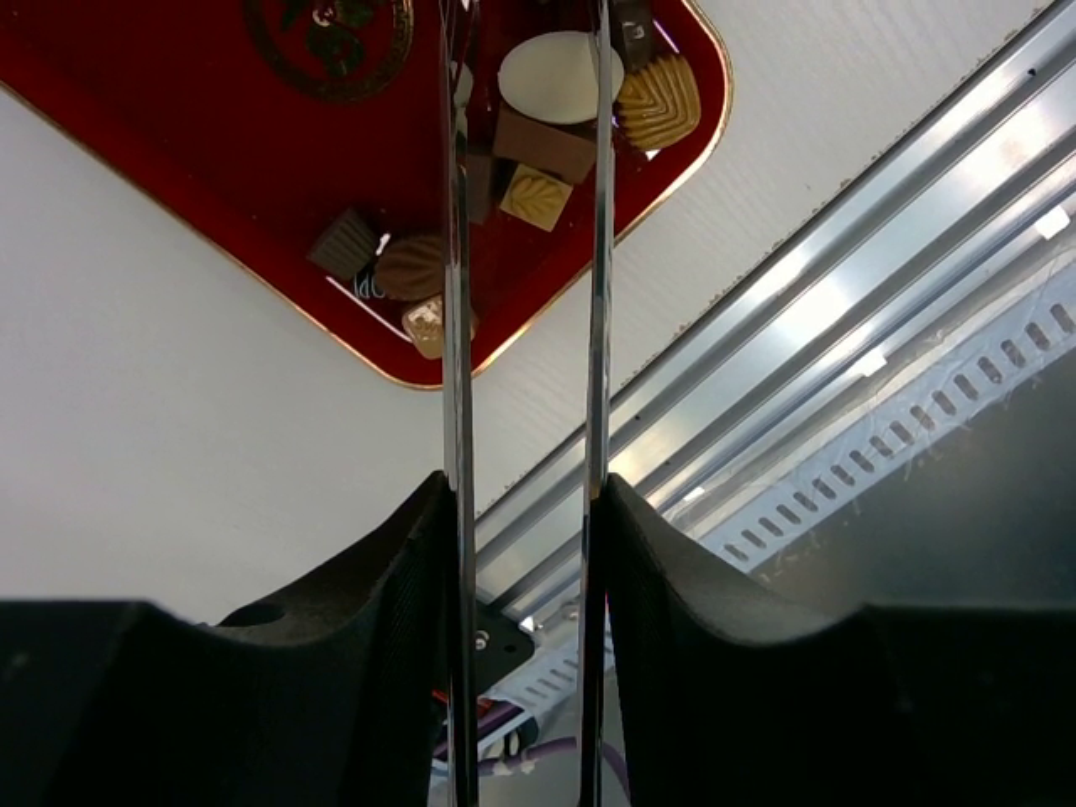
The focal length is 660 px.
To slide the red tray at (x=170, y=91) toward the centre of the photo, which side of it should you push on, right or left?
left
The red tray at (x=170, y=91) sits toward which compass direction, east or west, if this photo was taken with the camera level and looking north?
west
